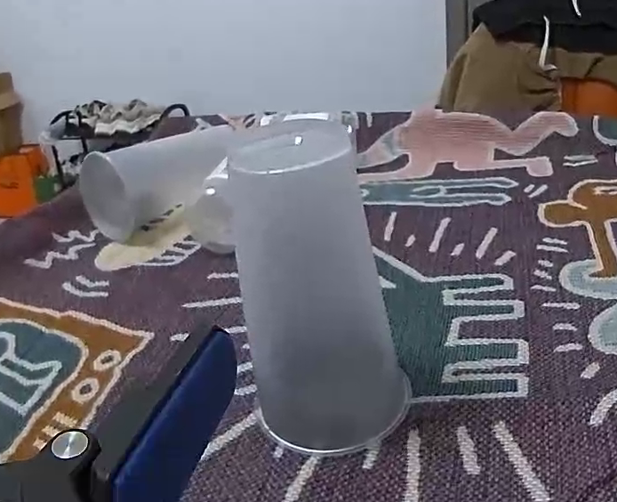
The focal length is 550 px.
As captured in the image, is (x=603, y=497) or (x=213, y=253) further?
(x=213, y=253)

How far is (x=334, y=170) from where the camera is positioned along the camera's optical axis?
223mm

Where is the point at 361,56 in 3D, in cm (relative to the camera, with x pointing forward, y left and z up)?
(185.0, -17.2, 68.3)

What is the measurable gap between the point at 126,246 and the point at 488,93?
89.4cm

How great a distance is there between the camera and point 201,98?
211.1cm

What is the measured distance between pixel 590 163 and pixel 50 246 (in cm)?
57.9

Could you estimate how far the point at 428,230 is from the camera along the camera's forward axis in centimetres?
46.3

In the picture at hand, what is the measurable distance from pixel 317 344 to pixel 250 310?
0.04 metres

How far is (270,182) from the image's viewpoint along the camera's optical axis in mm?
220

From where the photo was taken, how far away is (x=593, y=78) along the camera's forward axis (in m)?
1.03

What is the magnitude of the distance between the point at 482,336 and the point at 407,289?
0.244ft

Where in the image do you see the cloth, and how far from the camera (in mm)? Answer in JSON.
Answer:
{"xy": [616, 418], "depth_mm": 235}

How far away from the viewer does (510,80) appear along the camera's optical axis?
1086 mm

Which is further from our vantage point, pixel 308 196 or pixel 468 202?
pixel 468 202

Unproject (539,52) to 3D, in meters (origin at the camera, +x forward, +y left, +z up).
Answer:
(1.051, -0.489, 0.426)

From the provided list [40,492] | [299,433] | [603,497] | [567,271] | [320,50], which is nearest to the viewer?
[40,492]

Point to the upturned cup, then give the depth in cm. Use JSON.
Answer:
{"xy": [314, 285], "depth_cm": 23.8}

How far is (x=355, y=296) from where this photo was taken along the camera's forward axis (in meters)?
0.25

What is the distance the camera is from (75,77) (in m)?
2.25
